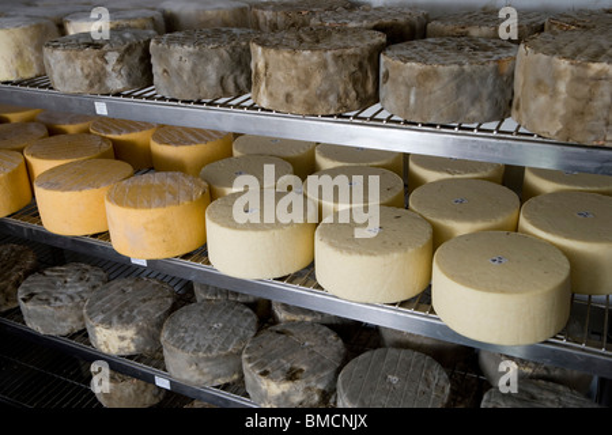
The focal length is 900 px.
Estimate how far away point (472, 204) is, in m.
1.554
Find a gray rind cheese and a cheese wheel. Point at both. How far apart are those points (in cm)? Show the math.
Gray rind cheese: at (448, 79), depth ≈ 127.3 cm
Cheese wheel: at (501, 287), depth ≈ 133.0 cm
Difference across the image ≈ 31.2 cm
Depth difference = 133.0 − 127.3 = 5.7 cm
Total distance = √(difference across the image² + depth difference²) = √(31.2² + 5.7²) = 31.7 cm
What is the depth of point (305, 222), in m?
1.550
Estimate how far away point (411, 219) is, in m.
1.518
